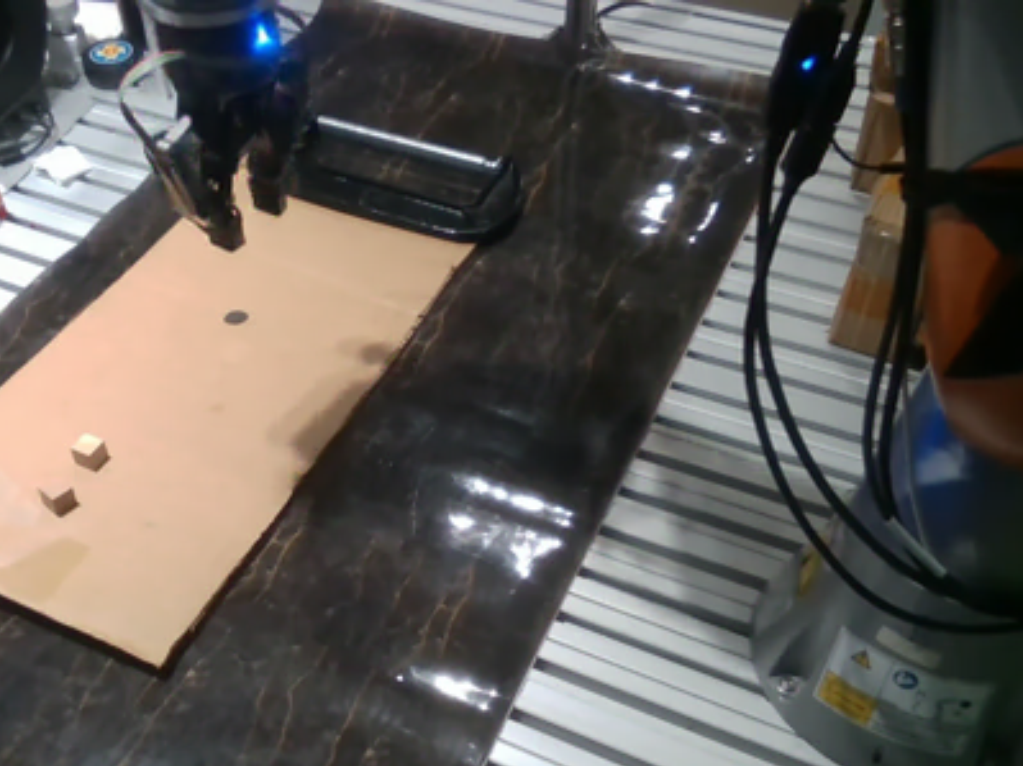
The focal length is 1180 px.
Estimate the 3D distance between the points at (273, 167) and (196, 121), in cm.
9.6
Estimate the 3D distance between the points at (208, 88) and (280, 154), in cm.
10.4
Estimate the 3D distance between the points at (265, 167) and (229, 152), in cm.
6.9
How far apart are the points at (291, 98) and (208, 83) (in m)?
0.101
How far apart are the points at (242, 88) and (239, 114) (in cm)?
4.2
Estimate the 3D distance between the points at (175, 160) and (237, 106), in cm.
6.0
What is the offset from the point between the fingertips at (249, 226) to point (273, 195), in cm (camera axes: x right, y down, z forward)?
1.6, -2.2, 0.1
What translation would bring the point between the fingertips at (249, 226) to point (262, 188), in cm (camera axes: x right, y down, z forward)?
0.9, -2.8, 0.3
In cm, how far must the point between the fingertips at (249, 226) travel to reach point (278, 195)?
3.0
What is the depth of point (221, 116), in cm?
75.7
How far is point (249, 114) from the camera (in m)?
0.778
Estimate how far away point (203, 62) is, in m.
0.712
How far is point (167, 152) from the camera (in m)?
0.738
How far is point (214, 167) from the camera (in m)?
0.780
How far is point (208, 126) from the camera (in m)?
0.751
